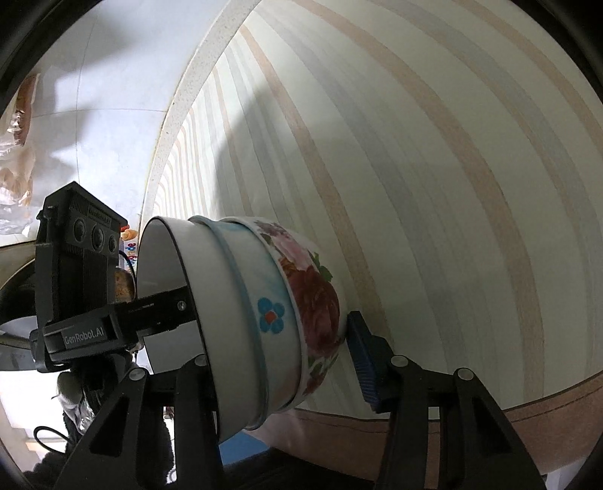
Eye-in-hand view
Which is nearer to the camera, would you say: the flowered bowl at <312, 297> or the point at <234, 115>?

The flowered bowl at <312, 297>

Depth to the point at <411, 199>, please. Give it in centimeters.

About 10.4cm

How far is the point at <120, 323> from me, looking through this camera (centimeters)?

About 7.9cm

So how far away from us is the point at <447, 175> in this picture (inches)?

About 3.5in

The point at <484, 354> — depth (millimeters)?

About 79mm

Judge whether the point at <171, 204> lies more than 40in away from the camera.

Nope

